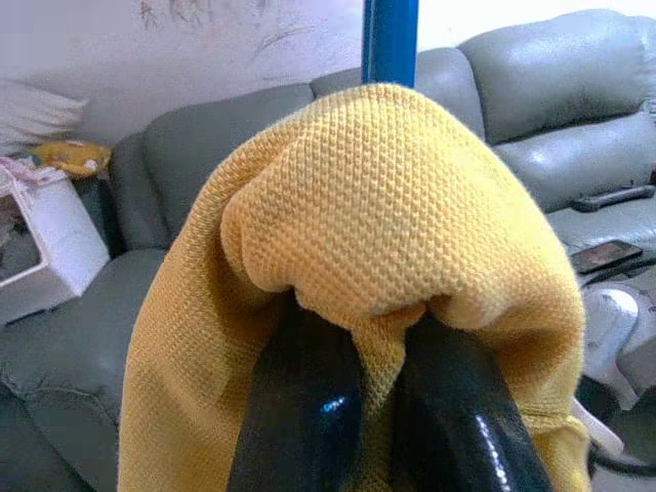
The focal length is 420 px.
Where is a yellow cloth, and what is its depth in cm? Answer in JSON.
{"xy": [367, 204], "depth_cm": 5.8}
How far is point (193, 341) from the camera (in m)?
0.072
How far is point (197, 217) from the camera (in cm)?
7.1
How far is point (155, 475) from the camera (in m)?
0.092
